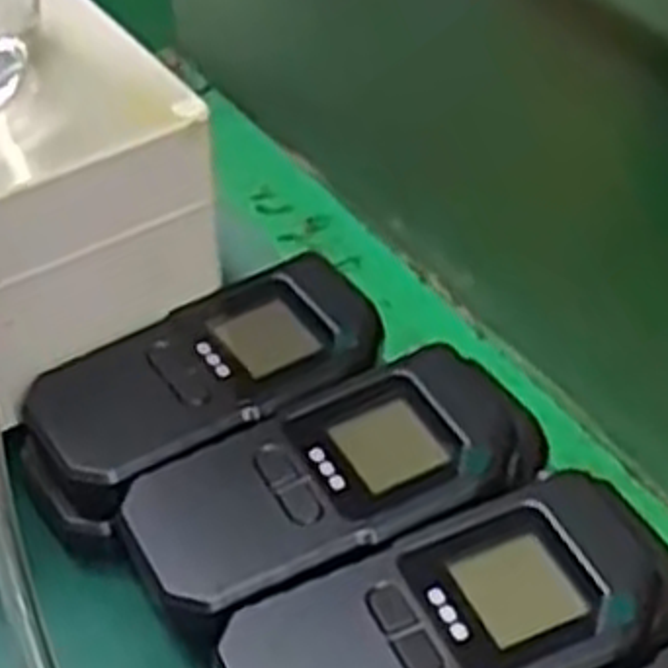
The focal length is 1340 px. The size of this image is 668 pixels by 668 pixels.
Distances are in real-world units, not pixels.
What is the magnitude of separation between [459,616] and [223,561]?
0.07 m

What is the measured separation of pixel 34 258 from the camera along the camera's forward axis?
0.40 m

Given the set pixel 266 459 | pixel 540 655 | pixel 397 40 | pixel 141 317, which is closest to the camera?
pixel 540 655

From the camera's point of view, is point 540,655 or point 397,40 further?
point 397,40

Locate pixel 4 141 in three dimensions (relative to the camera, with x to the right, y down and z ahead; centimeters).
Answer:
(-9.8, -5.8, 39.7)

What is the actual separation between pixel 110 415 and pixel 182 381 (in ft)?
0.08

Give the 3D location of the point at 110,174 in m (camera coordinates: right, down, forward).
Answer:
(-0.067, -0.048, 0.400)

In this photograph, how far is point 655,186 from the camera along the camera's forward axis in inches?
33.14

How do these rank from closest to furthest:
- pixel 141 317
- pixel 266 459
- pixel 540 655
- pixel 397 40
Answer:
pixel 540 655 < pixel 266 459 < pixel 141 317 < pixel 397 40

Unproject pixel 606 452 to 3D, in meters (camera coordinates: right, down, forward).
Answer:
(0.087, 0.038, 0.442)

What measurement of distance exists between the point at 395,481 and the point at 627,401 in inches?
20.77

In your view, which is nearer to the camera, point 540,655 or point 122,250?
point 540,655

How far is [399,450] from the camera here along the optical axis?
394 mm

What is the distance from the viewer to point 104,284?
0.42 meters

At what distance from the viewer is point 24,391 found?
16.89 inches

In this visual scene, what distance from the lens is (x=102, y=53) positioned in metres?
0.42

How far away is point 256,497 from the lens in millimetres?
383

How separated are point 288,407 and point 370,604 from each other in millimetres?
77

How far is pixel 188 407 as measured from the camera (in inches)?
16.06

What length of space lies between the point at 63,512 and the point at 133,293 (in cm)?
7.4

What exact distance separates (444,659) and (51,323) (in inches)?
6.41

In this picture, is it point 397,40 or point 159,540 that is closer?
point 159,540

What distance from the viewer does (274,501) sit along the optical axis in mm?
382
